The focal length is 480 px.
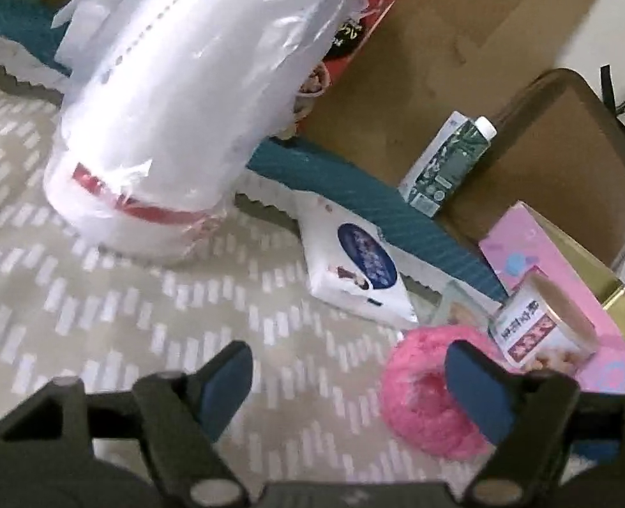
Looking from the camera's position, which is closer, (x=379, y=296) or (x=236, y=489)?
(x=236, y=489)

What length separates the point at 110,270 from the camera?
6.79 inches

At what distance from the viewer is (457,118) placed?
0.505 metres

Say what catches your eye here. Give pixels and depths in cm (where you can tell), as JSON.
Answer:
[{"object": "carton", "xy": [449, 164], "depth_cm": 49.9}, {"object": "pink box", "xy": [554, 276]}, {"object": "tin can", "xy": [542, 330], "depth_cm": 30.9}, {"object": "pink fluffy ball", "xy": [422, 413], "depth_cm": 18.4}, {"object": "soft tissue pack", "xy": [355, 266], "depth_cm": 26.8}]

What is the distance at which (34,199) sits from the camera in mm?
171

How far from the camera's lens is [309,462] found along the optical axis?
161 mm

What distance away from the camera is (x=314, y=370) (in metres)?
0.200

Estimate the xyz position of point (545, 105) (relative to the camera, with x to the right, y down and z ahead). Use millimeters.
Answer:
(294, -189, 528)

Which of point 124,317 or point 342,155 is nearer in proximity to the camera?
point 124,317

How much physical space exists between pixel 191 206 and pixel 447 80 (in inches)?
16.49

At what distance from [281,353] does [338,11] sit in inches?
5.64

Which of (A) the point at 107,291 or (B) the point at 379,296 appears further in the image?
(B) the point at 379,296

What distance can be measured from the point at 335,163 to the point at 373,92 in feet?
0.391

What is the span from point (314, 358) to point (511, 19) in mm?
465

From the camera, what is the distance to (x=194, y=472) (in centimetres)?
6.5

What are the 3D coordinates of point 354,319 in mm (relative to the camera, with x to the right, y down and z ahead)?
(22, 35, 251)

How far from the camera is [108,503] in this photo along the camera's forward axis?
2.18 inches

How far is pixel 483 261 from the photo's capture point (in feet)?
1.639
